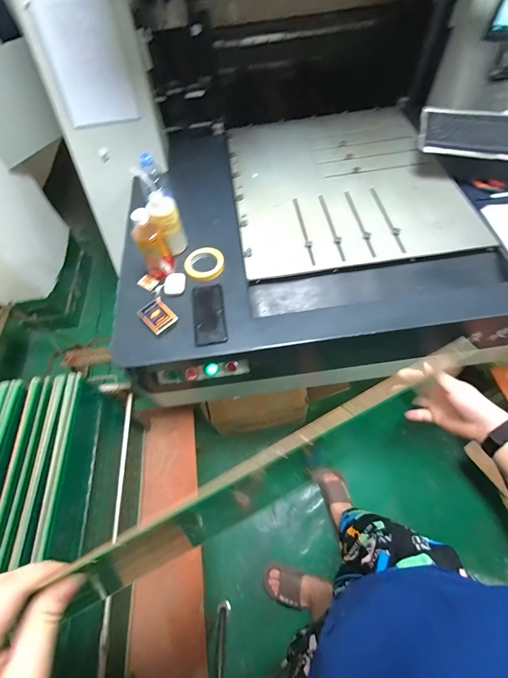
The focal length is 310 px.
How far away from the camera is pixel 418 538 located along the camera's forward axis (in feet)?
1.917

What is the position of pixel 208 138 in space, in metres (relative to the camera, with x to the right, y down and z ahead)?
(-0.179, -0.781, 1.198)

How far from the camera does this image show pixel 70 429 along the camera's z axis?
63.7 centimetres

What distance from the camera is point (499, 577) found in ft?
3.737

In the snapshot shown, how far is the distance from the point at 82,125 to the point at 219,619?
68.59 inches

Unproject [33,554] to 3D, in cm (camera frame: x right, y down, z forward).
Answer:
(-36.4, 35.5, 50.6)

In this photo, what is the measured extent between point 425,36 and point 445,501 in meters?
1.821

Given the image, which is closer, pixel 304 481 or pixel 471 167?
pixel 471 167

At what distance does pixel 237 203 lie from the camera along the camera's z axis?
0.940 meters

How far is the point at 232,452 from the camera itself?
137.8 centimetres

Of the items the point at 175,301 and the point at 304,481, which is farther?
the point at 304,481

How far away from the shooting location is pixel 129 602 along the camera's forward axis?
74.4cm

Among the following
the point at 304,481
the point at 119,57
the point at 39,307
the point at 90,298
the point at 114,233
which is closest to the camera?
the point at 119,57

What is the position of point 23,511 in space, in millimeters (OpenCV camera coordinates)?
(-415, 312, 553)

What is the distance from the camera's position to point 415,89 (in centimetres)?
123.5

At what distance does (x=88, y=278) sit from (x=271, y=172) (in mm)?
1464

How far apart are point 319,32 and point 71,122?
3.383 feet

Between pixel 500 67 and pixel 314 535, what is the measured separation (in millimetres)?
1788

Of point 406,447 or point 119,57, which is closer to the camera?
point 119,57

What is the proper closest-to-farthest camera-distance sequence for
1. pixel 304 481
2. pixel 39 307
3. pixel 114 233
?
pixel 114 233 → pixel 304 481 → pixel 39 307

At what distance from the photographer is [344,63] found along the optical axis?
1.402 m

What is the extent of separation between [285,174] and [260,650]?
1620mm

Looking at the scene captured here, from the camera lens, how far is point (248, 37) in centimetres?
120.2
